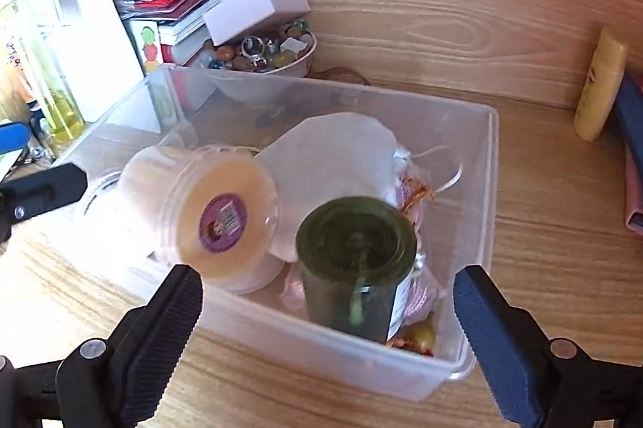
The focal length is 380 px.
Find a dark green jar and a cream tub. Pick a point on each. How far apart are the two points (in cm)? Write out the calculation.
Dark green jar: at (356, 256), depth: about 12.0 cm
Cream tub: at (208, 213), depth: about 16.2 cm
Difference in the image plane: about 6.2 cm
Depth difference = 16.2 - 12.0 = 4.2 cm
Total distance = sqrt(difference in the image plane^2 + depth difference^2) = sqrt(6.2^2 + 4.2^2) = 7.5 cm
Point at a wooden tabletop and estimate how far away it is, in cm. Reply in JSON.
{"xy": [547, 195], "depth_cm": 25.2}
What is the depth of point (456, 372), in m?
0.111
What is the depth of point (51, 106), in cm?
32.8
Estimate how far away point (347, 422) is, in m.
0.161
